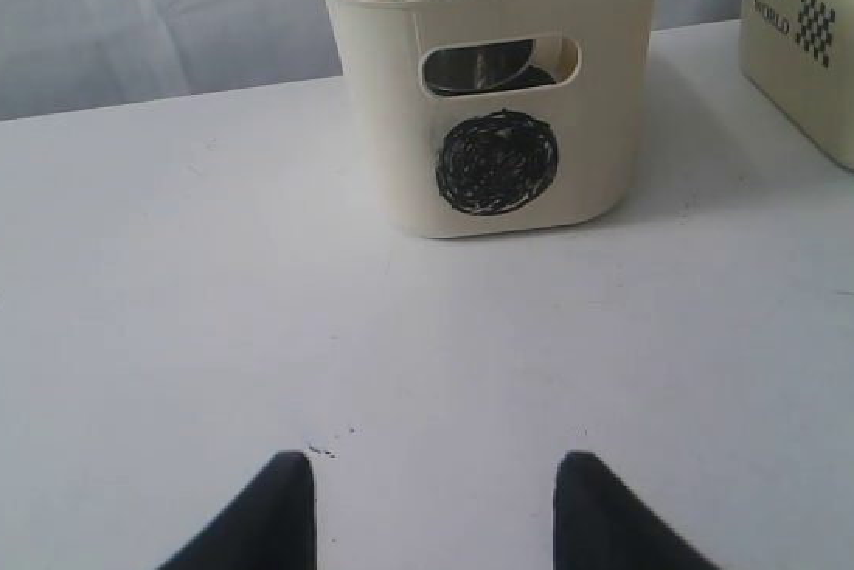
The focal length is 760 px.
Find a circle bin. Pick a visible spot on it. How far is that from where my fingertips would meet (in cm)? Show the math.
Where the fingertips would meet: pixel (435, 506), depth ~ 12.0 cm
Circle bin: pixel (488, 104), depth ~ 38.6 cm
Ahead = object depth - fingertip depth = 38.6 - 12.0 = 26.6 cm
Right of the fingertips ~ 3.0 cm
Down from the fingertips ~ -13.1 cm
Distance = sqrt(ahead**2 + right**2 + down**2) = sqrt(26.6**2 + 3.0**2 + (-13.1)**2) = 29.8 cm
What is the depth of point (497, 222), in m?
0.439
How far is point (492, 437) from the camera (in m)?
0.326
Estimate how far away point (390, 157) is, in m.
0.418
